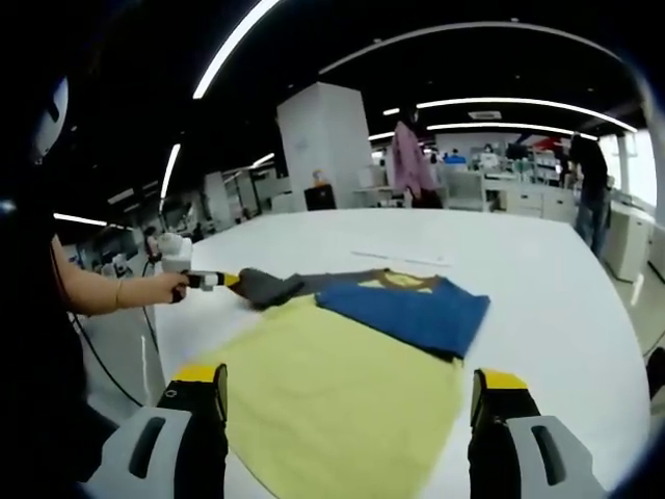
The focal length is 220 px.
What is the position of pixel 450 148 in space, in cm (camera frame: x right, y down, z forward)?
(294.1, -333.4, 500.2)

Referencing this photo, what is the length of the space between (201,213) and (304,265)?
208.97 inches

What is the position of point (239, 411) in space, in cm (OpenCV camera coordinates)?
(-13.1, 17.9, 20.8)

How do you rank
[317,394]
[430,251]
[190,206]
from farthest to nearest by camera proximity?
[190,206]
[430,251]
[317,394]

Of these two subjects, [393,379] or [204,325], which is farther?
[204,325]

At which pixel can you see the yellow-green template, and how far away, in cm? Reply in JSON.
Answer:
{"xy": [333, 385], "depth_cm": 23.8}

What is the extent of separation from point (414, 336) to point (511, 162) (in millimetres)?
5991

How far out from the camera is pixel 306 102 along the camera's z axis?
8.721ft

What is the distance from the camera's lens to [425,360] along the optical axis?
24.5 centimetres

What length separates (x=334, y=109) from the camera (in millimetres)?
2727

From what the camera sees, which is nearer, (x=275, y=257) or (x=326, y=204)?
(x=275, y=257)

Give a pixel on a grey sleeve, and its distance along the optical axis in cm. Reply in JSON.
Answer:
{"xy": [265, 286], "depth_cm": 46.2}

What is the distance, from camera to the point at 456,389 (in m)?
0.19

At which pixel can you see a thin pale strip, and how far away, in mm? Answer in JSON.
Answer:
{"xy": [400, 260], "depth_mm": 530}

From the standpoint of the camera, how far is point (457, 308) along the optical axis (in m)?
0.31

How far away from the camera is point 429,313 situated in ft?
1.04

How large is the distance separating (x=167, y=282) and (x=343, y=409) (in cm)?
36.4

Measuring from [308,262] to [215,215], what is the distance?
209.95 inches

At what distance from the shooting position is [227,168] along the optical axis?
4.56 m

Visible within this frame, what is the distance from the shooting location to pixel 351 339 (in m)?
0.31
